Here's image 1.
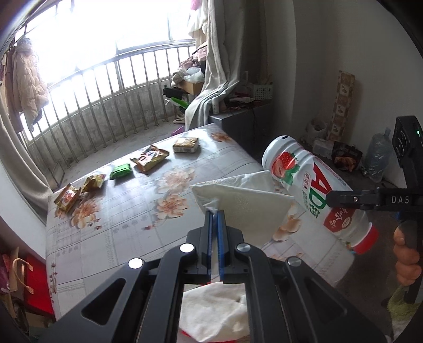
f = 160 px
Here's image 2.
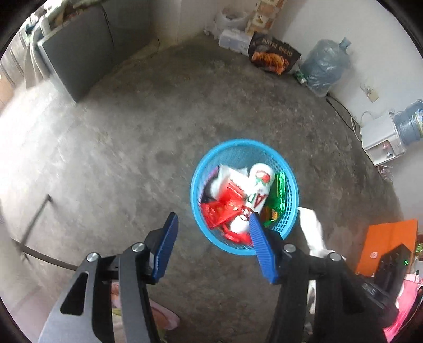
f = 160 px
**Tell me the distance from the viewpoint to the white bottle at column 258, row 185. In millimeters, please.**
342mm.

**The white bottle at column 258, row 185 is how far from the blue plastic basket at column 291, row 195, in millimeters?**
Just about 92mm.

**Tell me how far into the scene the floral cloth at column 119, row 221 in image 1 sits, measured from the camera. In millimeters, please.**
301mm or so.

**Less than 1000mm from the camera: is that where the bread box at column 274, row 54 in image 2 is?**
yes

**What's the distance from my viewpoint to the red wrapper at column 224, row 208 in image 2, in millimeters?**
I'd say 352mm.

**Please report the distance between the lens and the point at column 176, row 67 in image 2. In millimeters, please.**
That's 607mm.

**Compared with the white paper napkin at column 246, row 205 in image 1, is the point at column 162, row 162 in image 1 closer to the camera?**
no

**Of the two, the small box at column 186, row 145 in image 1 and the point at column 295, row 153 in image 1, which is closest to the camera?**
The point at column 295, row 153 in image 1 is closer.

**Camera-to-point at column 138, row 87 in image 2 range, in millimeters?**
It's roughly 547mm from the lens.

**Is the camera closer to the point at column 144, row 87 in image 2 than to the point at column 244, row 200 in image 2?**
no

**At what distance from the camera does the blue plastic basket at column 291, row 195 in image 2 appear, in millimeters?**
Roughly 351mm from the viewpoint.

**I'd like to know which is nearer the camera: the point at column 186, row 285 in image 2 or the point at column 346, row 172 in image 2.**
Going with the point at column 186, row 285 in image 2.

